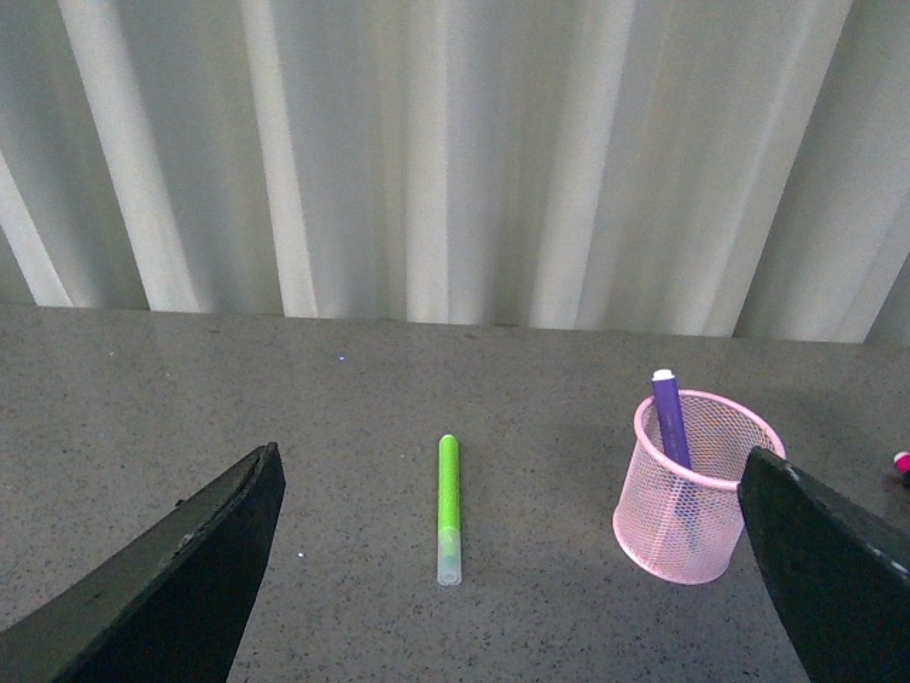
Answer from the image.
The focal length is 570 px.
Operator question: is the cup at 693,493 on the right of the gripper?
Yes.

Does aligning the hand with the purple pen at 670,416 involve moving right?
Yes.

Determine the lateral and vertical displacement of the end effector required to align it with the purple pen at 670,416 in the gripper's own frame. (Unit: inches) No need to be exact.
Move the gripper 5 inches right and 6 inches down.

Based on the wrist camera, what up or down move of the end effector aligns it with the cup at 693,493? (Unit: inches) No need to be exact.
Moving 7 inches down aligns it.

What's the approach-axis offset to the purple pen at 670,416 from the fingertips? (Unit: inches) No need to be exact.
9 inches or so.

